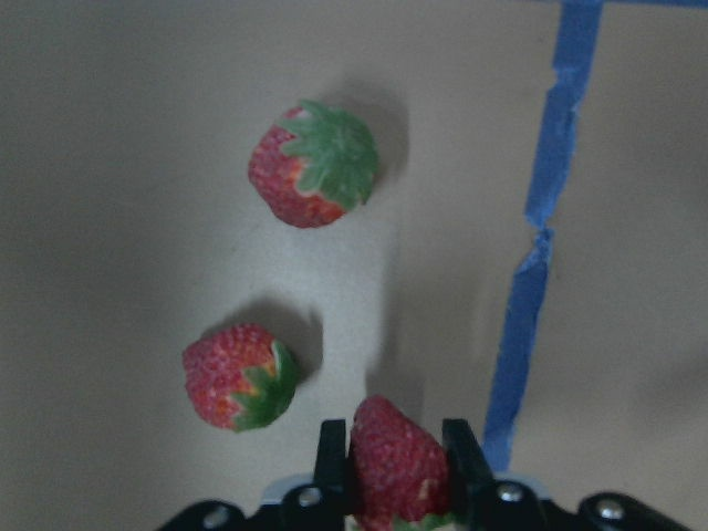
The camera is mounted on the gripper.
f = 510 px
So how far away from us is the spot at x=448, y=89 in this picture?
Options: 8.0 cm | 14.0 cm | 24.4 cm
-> 14.0 cm
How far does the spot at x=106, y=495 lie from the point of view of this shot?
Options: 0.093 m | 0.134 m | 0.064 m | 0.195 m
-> 0.195 m
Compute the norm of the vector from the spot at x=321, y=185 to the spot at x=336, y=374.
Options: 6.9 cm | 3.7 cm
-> 6.9 cm
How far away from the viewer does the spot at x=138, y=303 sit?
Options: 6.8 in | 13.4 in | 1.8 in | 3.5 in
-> 6.8 in
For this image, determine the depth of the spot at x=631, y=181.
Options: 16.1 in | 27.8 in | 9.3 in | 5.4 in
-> 5.4 in
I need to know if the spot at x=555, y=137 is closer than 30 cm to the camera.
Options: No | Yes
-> Yes
